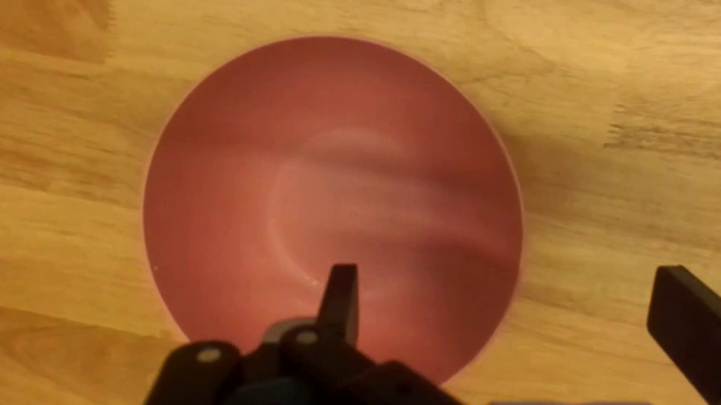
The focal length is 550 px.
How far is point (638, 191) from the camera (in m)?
0.286
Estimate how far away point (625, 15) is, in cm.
27.0
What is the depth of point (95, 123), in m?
0.309
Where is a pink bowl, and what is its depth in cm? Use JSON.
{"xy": [331, 159], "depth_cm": 29.9}
